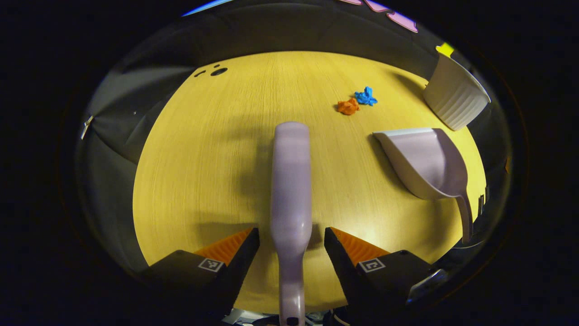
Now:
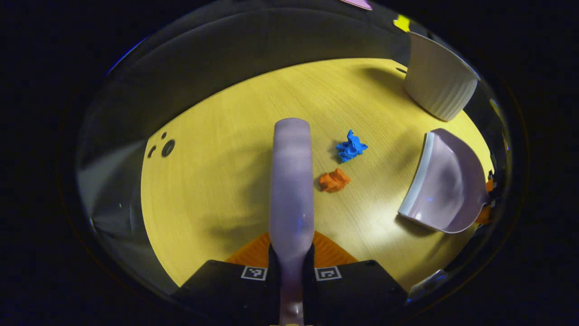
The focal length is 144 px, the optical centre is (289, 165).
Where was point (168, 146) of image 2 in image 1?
[218, 72]
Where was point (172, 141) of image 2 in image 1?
[222, 70]
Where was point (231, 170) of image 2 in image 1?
[275, 88]
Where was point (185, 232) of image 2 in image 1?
[207, 120]
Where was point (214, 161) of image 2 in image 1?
[262, 83]
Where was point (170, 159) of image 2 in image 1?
[220, 79]
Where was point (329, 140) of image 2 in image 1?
[351, 92]
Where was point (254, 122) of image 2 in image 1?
[302, 72]
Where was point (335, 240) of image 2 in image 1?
[338, 145]
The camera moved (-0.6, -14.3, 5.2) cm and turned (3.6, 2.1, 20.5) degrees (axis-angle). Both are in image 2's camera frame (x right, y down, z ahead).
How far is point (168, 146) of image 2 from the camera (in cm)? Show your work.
Match in image 1: (218, 72)
Lens distortion: too large to triangulate
Depth by eye ≈ 26.2 cm
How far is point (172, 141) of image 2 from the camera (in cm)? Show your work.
Match in image 1: (222, 70)
Lens distortion: too large to triangulate
Depth by eye ≈ 26.8 cm
